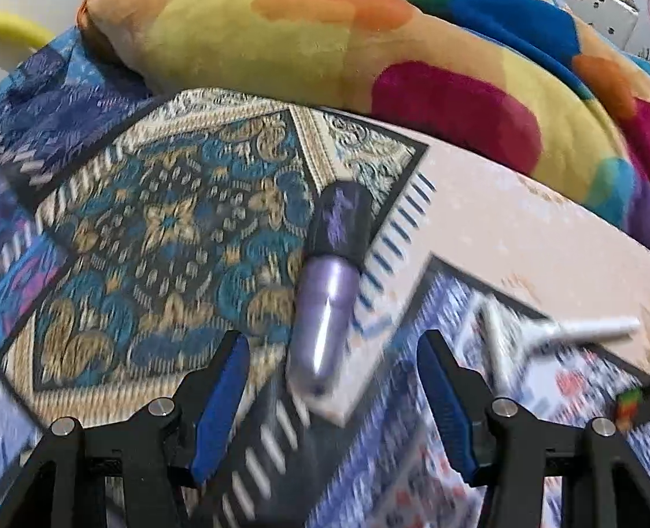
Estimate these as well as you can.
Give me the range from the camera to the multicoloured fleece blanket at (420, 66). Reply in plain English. 21.8 centimeters or so.
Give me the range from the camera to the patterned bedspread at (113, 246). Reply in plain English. 15.4 centimeters or so.
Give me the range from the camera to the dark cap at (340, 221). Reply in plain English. 14.0 centimeters or so.
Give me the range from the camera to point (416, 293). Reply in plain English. 14.8 centimeters or so.
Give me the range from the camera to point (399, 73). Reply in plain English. 22.3 centimeters or so.
